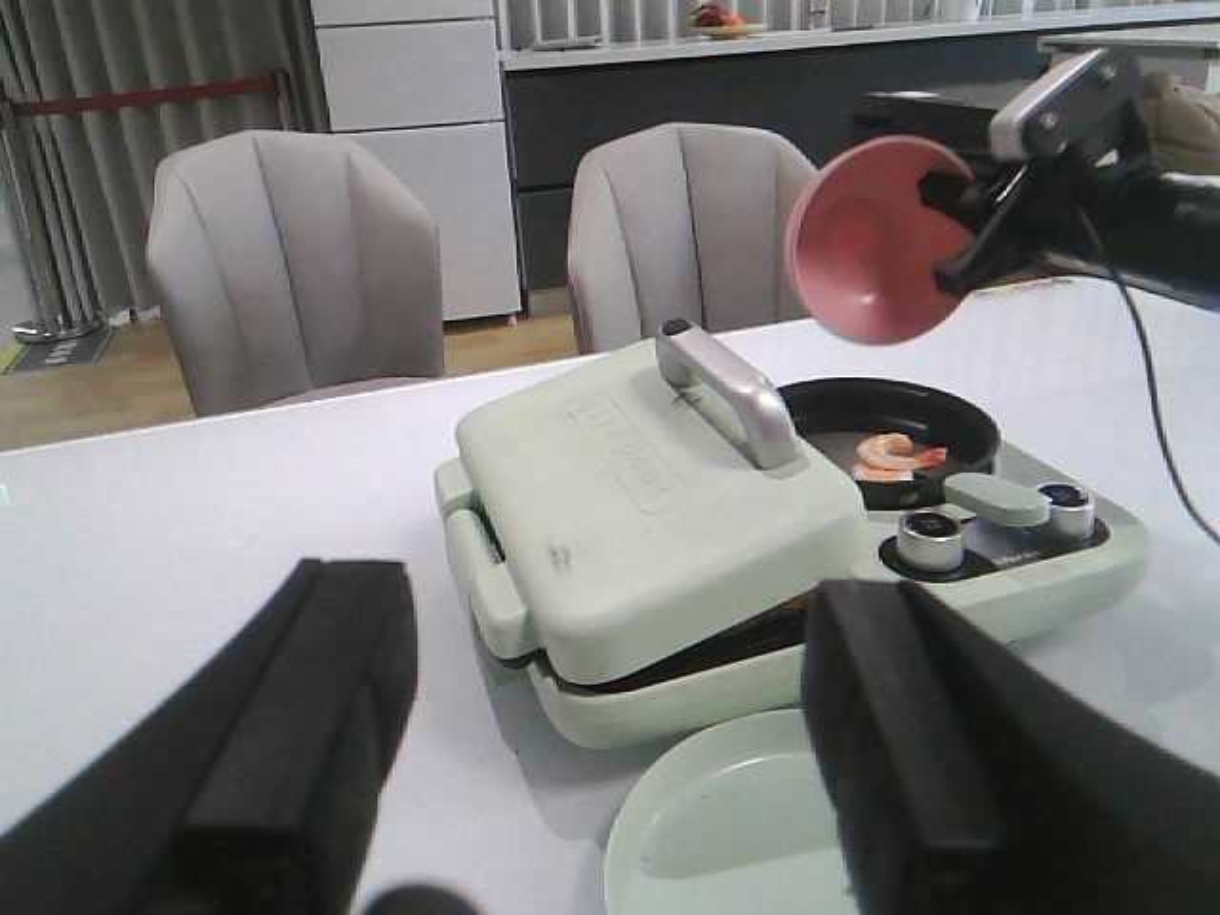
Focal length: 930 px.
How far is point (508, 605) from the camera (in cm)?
44.1
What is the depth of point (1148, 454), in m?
0.723
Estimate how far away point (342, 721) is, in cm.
8.3
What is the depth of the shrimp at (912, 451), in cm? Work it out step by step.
Real size ≈ 5.5 cm
Edge pixels: (858, 451), (946, 451)
Apparent size = 946 − 858 = 88 px
Depth = focal length × real size ÷ apparent size = 930 × 5.5 ÷ 88 = 58.1 cm
